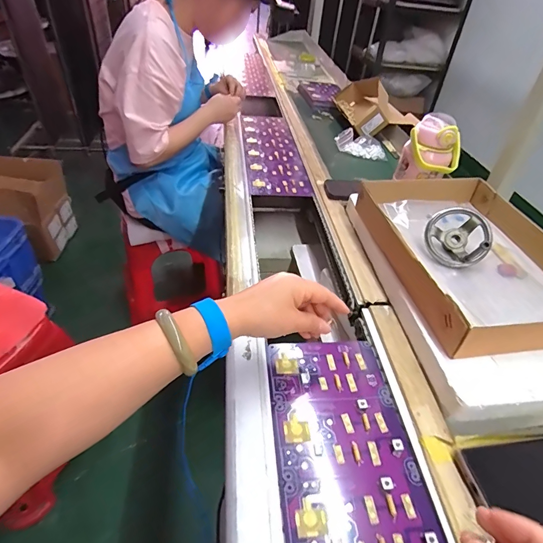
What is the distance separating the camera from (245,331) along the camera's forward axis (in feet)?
1.22

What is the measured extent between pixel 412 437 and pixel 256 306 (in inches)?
8.78

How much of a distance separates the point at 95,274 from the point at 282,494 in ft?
5.70

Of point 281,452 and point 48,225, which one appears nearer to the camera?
point 281,452

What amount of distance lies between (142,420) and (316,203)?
82.4 cm

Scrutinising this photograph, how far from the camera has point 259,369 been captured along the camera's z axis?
439mm

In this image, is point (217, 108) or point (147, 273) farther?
point (147, 273)

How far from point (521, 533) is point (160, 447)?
1.04 meters

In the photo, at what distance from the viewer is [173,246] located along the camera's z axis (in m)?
1.20

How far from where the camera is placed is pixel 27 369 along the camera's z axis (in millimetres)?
281

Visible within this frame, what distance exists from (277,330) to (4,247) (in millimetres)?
1161

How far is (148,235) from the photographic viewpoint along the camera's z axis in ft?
3.85

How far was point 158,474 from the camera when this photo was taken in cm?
103.2

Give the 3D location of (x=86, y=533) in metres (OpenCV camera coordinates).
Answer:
(-0.477, 0.678, 0.945)

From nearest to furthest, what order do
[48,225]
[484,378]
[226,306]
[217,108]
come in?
[226,306] → [484,378] → [217,108] → [48,225]

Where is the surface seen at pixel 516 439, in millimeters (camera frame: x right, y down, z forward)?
(265, 181, 389)

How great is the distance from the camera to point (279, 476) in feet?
1.17

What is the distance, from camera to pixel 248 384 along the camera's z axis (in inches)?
16.53

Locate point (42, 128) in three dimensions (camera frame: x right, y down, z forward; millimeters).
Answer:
(-1425, -887, 2295)

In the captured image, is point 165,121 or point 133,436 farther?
point 133,436

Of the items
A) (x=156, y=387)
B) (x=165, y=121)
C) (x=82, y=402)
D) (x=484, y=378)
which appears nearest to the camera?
(x=82, y=402)

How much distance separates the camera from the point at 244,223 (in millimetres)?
662

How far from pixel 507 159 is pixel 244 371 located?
0.66 m
